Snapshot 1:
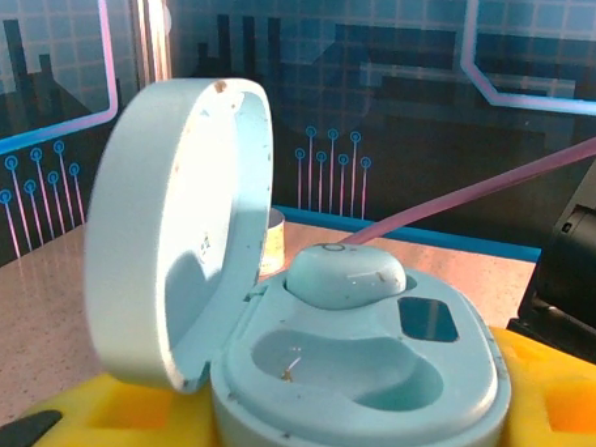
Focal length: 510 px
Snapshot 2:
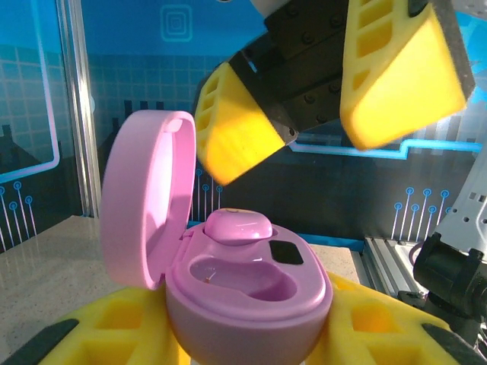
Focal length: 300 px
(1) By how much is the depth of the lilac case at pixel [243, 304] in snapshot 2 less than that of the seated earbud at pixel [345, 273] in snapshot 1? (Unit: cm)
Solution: 2.8
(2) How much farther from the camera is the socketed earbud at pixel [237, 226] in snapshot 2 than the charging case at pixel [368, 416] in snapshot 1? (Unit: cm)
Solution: 3.4
